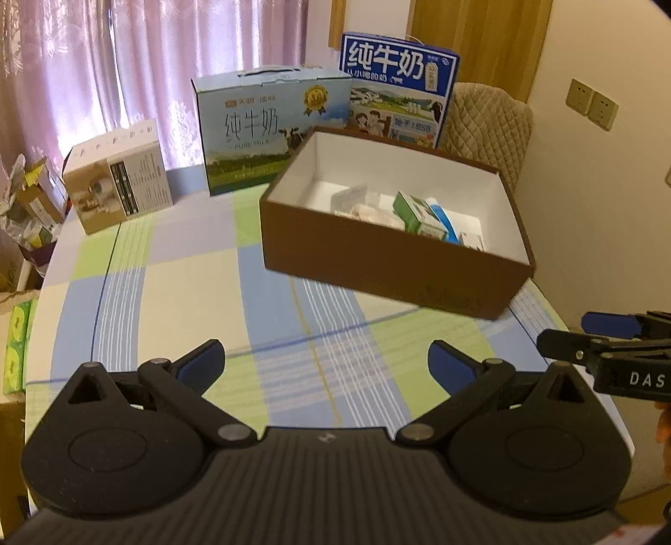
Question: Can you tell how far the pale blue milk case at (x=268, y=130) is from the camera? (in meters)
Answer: Around 0.495 meters.

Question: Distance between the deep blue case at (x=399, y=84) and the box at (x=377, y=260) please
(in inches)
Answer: Roughly 15.2 inches.

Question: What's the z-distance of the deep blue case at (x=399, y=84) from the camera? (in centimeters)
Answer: It's 52.0 centimeters away.

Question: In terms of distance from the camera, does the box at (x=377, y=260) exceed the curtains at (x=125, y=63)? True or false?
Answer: False.

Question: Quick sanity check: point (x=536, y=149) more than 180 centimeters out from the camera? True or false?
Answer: False.

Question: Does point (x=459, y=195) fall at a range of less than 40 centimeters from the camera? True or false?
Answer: False.

